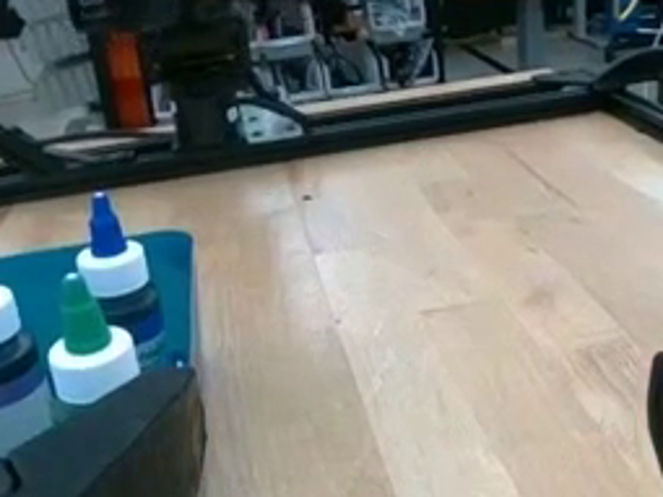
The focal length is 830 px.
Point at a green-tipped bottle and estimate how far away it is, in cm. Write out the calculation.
Pixel: (94, 355)
Endpoints: (52, 348), (126, 331)
Size in pixels = sqrt((126 - 52)^2 + (348 - 331)^2) = 76 px
True size: about 2.4 cm
Depth = focal length * true size / size in pixels = 830 * 2.4 / 76 = 26.2 cm
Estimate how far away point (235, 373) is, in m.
0.437
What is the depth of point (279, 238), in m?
0.598
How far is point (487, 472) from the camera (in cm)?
34.2
